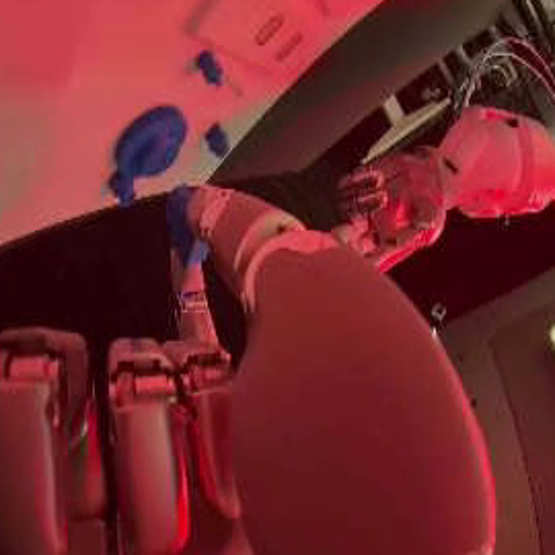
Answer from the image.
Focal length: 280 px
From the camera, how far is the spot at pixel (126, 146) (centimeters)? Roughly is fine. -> About 18 cm from the camera.
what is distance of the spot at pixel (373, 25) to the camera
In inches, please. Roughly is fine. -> Depth: 10 in.
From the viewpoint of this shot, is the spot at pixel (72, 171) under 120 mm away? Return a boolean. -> false
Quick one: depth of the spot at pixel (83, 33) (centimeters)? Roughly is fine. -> About 9 cm from the camera.
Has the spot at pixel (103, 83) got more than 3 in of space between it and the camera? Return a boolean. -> true
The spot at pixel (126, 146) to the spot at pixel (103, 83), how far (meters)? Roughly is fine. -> My estimate is 0.05 m.
